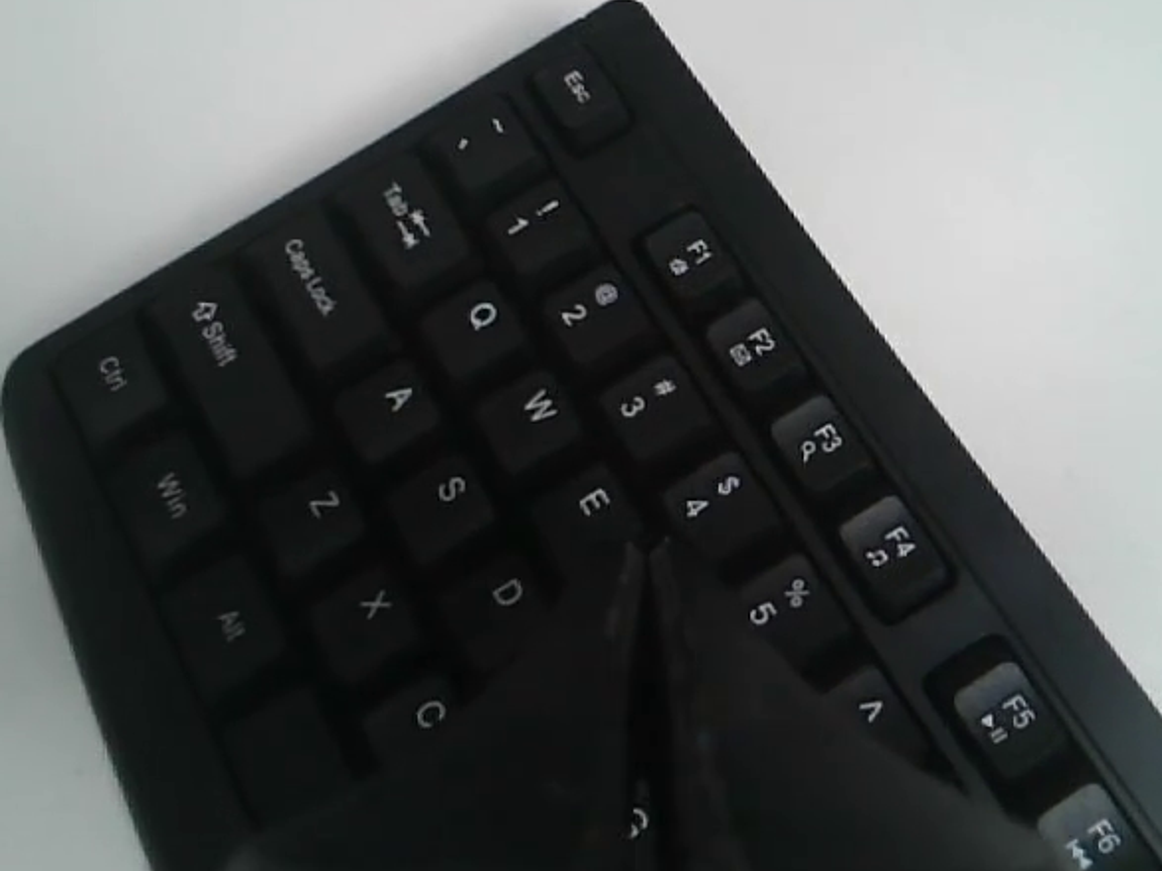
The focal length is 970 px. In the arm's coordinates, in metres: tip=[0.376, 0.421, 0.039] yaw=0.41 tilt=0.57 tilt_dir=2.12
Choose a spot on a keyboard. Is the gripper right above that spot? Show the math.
Keyboard: at (323, 464)
Going straight down, the gripper lands at: (653, 652)
Error right in the image ≈ -0.054 m
Error up in the image ≈ 0.029 m
Image right, in the arm's axes = (cos(yaw), sin(yaw)) = (cos(0.41), sin(0.41)) = (0.917, 0.399)
Image up, in the arm's axes = (-sin(yaw), cos(yaw)) = (-0.399, 0.917)
Move = error right · image right + error up · image up = -0.054 · (0.917, 0.399) + 0.029 · (-0.399, 0.917) = (-0.061, 0.005) m
New position = tip + move = (0.376, 0.421) + (-0.061, 0.005) = (0.315, 0.426) m
Length of the move = √((-0.061)² + 0.005²) = 0.061 m
Lined up (within 0.02 m)? 0.061 ≥ 0.02, so no
